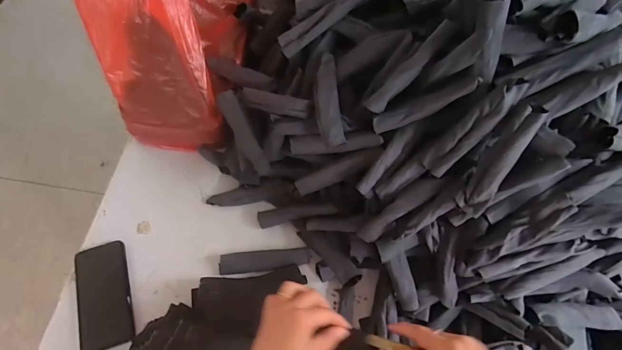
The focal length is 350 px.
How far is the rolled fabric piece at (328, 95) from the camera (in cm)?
51.9
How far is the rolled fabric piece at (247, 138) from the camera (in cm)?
57.6
